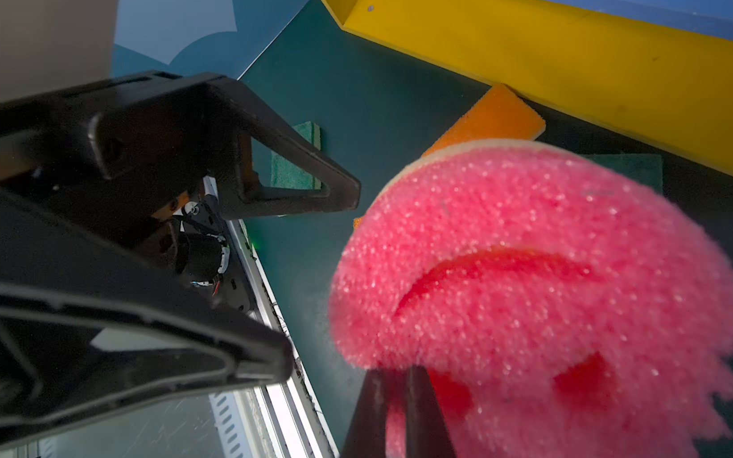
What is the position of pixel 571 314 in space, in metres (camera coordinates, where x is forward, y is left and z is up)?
(0.079, -0.055, -0.021)

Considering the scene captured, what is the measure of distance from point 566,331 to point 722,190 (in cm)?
29.3

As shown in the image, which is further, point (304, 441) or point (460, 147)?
point (304, 441)

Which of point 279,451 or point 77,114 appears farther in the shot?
point 279,451

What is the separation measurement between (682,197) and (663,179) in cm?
1.9

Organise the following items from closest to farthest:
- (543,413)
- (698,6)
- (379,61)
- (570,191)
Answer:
1. (570,191)
2. (543,413)
3. (698,6)
4. (379,61)

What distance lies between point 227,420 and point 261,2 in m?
0.611

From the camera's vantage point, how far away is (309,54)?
467 millimetres

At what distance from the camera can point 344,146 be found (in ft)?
1.341

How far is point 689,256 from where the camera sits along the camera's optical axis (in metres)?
0.068

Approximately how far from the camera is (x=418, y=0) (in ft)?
1.235

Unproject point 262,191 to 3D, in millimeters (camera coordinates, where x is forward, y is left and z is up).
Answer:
(158, 53, 19)

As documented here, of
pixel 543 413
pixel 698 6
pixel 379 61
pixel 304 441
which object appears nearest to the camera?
pixel 543 413

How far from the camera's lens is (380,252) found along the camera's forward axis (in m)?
0.083

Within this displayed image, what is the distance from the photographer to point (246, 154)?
5.60 inches

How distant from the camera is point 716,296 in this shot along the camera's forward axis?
2.73 inches

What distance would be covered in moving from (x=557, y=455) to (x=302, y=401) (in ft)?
1.125

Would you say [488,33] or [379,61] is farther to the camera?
[379,61]

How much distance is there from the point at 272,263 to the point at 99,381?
1.168ft

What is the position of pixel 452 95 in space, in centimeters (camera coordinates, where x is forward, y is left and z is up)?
(34.9, -10.7, 15.5)

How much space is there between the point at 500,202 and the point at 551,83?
0.303m

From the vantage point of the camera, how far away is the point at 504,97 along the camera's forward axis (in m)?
0.299

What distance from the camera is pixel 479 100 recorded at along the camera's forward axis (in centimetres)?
33.2
